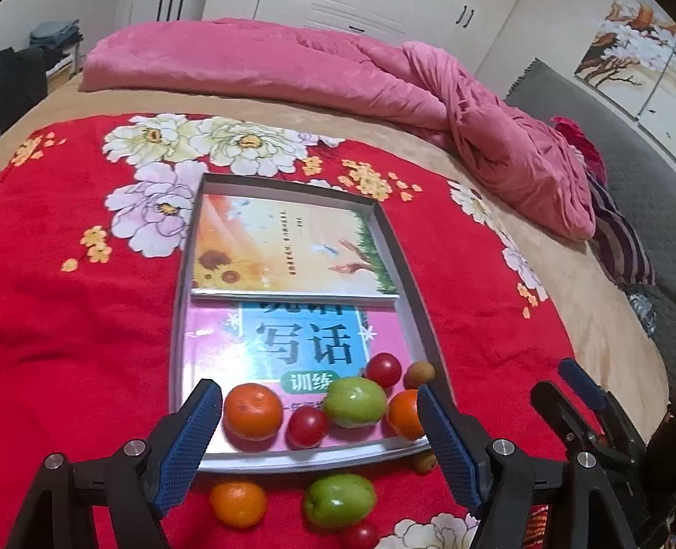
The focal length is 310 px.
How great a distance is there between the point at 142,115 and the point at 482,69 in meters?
3.01

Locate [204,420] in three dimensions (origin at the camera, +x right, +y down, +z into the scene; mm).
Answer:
(-46, 50, 92)

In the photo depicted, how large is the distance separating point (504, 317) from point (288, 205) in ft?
1.04

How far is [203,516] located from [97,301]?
191 mm

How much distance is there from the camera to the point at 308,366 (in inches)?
9.78

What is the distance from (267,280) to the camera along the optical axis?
276 mm

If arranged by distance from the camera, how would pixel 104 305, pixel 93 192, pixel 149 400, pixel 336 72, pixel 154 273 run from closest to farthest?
pixel 149 400, pixel 104 305, pixel 154 273, pixel 93 192, pixel 336 72

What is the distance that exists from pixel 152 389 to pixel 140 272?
4.24 inches

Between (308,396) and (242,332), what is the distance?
0.08 metres

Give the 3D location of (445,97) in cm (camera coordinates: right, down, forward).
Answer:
(29.8, -48.9, 71.8)

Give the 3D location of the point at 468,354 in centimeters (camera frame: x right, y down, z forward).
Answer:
(14.9, 8.8, 32.2)

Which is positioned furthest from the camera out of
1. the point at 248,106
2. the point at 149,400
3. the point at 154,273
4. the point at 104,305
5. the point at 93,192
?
the point at 248,106

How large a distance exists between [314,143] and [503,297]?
0.38 m

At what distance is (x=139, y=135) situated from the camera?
0.34m

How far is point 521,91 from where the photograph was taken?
5.260ft

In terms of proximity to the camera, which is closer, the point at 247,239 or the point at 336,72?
the point at 247,239

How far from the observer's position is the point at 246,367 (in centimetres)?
22.9

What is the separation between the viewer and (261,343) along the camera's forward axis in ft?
0.81

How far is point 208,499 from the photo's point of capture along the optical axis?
0.16 meters

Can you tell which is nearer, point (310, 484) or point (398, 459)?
point (310, 484)

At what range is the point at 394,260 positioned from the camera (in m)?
0.35

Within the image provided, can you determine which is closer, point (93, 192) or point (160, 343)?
point (160, 343)

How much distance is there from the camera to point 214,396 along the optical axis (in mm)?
104
